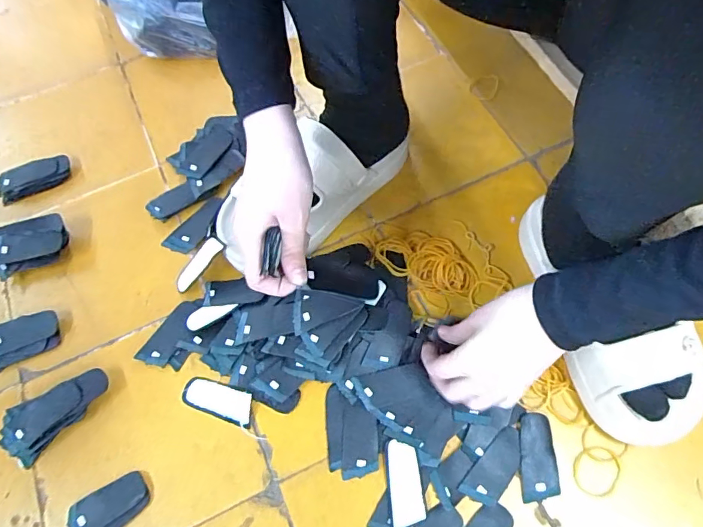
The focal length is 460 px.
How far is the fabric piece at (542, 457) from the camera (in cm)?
42.1
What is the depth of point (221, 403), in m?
0.448
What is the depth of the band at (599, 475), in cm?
41.6
